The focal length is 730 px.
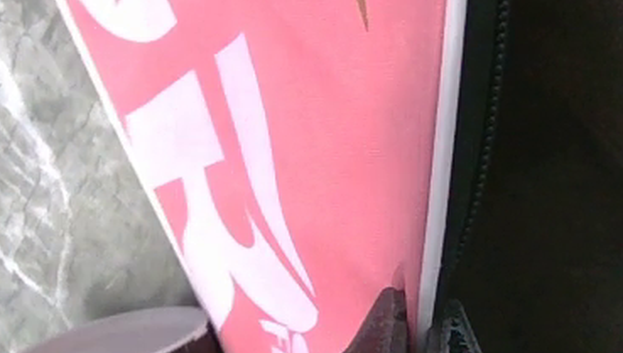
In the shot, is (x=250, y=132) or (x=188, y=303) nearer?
(x=250, y=132)

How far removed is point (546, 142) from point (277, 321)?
10.6cm

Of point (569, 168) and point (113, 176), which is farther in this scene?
point (113, 176)

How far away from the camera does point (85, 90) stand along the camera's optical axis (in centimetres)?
28.9

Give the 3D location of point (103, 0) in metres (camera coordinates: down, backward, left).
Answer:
(-0.058, -0.263, 0.066)

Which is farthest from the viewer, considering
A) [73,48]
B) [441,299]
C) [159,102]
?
[73,48]

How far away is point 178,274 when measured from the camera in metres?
0.292

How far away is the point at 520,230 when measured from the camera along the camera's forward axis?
0.246 m

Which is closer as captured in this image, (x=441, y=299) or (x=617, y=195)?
(x=441, y=299)

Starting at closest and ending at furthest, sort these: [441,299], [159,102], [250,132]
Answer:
[441,299] → [250,132] → [159,102]

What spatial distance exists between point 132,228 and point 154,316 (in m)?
0.035

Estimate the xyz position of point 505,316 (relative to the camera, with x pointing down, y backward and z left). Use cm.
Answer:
(5.0, -25.1, -6.9)

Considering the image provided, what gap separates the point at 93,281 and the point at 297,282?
0.112 m

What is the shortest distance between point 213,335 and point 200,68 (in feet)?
0.298

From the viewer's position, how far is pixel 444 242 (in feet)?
0.405

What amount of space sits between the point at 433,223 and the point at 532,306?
0.470 ft

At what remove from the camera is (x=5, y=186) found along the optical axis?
30.2 cm

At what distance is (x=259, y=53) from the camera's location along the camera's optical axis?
0.221m

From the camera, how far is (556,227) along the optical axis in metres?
0.243

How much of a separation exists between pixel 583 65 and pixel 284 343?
0.133 metres

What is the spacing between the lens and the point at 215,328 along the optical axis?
26.1 cm

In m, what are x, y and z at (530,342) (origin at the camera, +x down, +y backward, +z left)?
(0.059, -0.250, -0.078)

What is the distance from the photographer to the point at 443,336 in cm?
11.3
